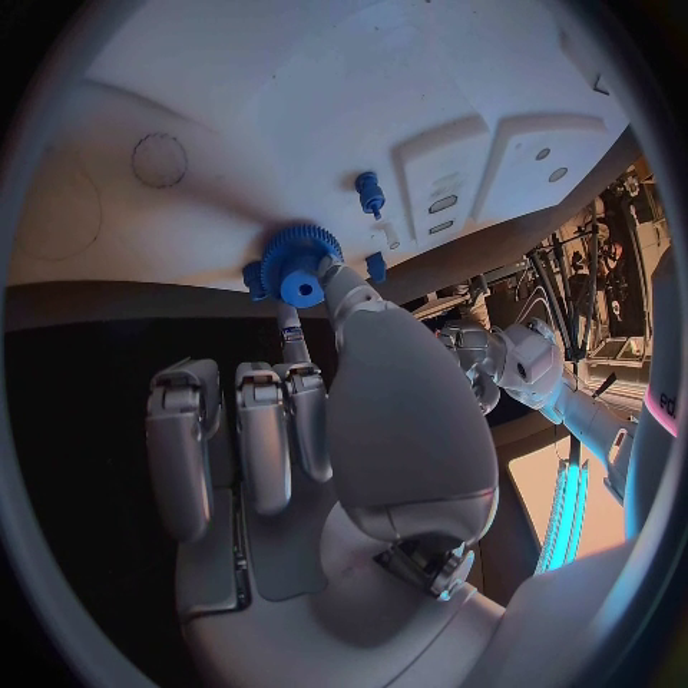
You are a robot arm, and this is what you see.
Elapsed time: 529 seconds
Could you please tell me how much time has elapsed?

The elapsed time is 529 seconds.

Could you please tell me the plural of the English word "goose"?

Geese

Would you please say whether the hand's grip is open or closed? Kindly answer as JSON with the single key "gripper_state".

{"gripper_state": "closed"}

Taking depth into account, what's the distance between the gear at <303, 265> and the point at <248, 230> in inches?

1.6 in

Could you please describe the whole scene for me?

A grey and white robotic hand is seen up close through a round, wide-angle view, working at the edge of a pale surface with several blue parts on it. Two raised pale panels with small openings are also on the surface. In the background there are another robot arm, a glowing cyan light and assorted equipment.

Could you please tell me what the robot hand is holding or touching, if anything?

The robot hand is gripping a blue toothed gear between its thumb and a finger.

